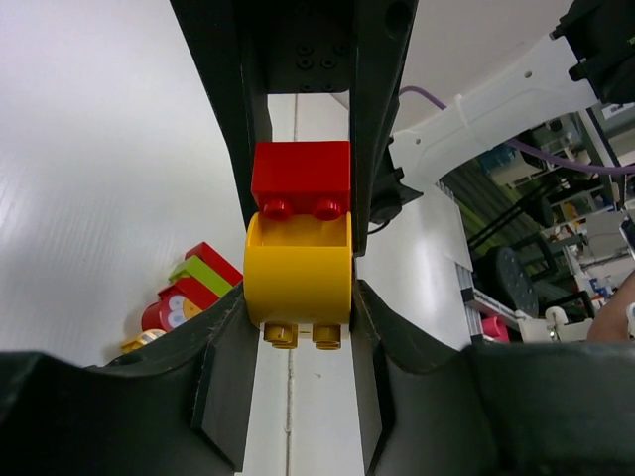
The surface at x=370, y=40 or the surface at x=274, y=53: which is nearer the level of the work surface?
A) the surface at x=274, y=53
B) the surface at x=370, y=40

A

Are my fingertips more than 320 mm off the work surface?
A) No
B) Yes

A

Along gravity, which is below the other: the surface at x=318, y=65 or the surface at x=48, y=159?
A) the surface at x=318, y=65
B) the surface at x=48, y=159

B

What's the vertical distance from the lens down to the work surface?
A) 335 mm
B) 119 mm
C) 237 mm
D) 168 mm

A

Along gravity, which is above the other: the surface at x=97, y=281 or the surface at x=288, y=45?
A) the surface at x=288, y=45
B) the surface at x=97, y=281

A

